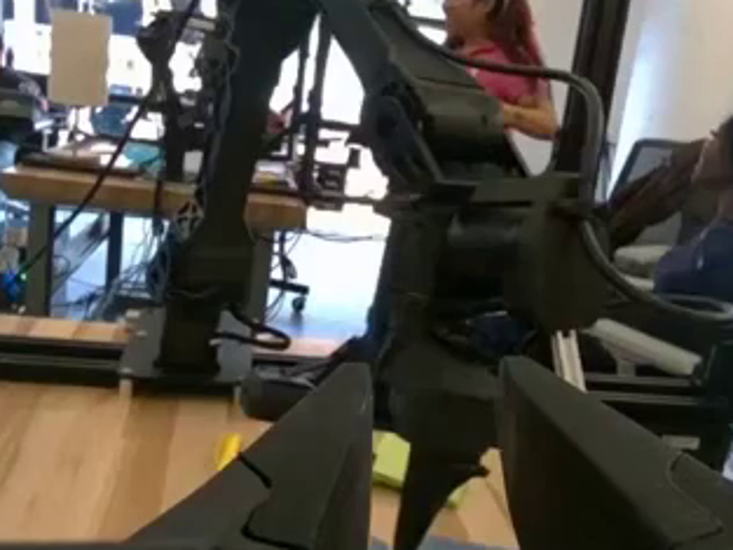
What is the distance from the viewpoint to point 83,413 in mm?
658

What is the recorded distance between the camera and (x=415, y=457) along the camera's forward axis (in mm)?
430

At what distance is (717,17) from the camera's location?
402.5 centimetres

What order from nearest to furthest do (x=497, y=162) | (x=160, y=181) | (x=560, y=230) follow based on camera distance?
1. (x=560, y=230)
2. (x=497, y=162)
3. (x=160, y=181)

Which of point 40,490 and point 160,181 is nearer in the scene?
point 40,490

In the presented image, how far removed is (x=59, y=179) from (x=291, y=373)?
4.379ft

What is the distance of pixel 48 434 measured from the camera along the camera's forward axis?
0.612 metres

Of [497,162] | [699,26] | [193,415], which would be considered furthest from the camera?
[699,26]

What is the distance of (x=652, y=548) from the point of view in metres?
0.061

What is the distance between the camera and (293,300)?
3530 mm

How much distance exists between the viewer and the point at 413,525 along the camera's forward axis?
0.428 m

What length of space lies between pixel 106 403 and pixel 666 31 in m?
4.284

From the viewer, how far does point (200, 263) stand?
2.276 feet

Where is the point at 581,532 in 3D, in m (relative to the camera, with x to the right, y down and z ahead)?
(0.021, 0.025, 0.075)

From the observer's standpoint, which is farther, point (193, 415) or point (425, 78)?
point (193, 415)

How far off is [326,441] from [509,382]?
0.031 metres

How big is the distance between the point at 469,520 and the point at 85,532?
0.903 feet

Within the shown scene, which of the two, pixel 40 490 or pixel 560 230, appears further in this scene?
pixel 40 490

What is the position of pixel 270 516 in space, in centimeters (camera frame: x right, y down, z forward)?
(-0.8, 2.0, 6.3)

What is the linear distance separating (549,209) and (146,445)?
401 mm

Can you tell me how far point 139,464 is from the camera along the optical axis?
58.8cm

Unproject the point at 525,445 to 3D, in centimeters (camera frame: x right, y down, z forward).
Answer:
(1.9, 2.0, 9.1)

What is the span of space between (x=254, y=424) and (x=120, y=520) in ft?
0.619
